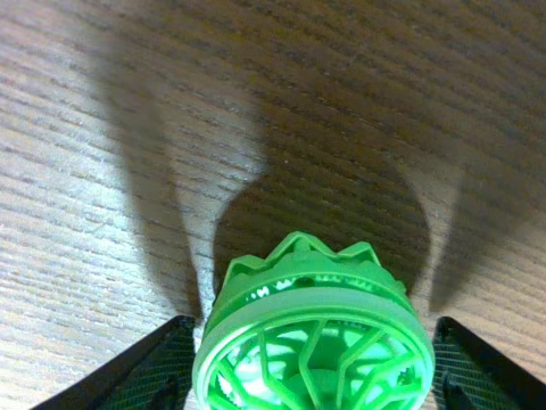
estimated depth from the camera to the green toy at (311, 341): 0.068 metres
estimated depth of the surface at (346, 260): 0.078 metres
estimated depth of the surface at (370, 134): 0.075 metres
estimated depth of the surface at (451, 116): 0.072 metres
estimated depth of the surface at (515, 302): 0.097 metres
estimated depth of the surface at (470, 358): 0.072 metres
